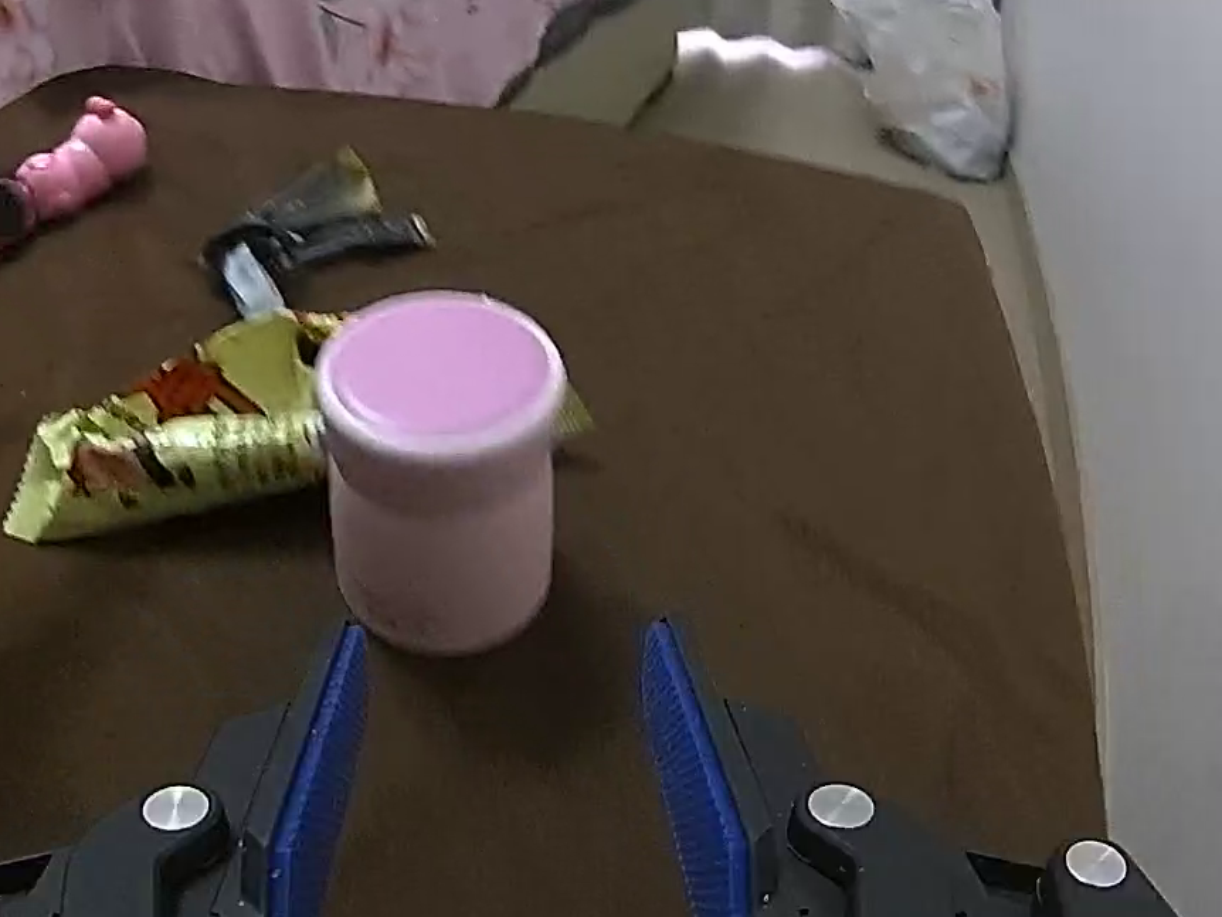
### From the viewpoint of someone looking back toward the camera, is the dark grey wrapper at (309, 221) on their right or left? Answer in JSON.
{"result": "right"}

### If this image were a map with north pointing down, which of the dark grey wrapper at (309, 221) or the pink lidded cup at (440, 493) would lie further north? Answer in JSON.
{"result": "the pink lidded cup"}

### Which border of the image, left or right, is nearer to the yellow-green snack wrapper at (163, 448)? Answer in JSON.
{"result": "left"}

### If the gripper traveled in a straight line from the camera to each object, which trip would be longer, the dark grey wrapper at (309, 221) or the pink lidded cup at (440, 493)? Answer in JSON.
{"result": "the dark grey wrapper"}

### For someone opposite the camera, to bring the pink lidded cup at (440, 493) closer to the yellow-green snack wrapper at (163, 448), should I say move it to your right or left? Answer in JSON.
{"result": "right"}

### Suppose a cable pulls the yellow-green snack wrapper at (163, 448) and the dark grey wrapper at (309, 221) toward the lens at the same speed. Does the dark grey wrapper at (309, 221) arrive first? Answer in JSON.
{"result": "no"}

